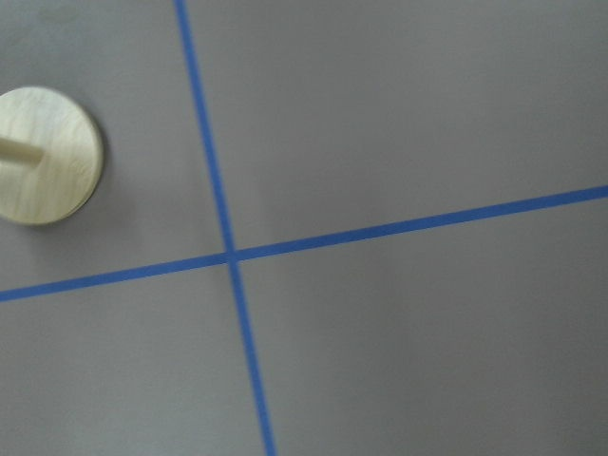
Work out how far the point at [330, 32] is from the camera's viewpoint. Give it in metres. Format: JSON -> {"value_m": 0.391}
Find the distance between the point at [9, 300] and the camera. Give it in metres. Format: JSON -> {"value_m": 0.426}
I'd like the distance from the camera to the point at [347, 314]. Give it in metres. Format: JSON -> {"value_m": 0.395}
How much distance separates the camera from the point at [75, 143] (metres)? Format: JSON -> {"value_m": 0.404}
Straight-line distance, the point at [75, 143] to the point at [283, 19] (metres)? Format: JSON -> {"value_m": 0.220}
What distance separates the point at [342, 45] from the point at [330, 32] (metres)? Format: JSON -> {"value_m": 0.016}
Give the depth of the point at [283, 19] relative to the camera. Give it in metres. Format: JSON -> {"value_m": 0.394}
